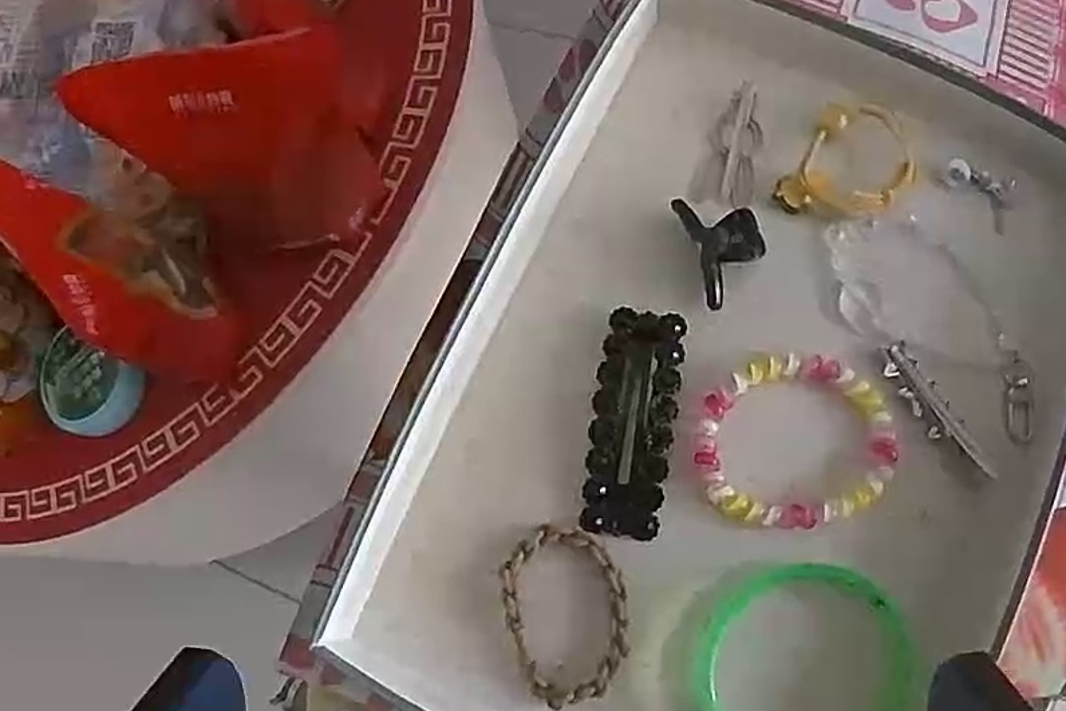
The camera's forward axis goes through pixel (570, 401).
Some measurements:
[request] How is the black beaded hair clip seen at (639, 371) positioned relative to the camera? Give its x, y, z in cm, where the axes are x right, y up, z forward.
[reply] [1.9, 1.6, 28.3]
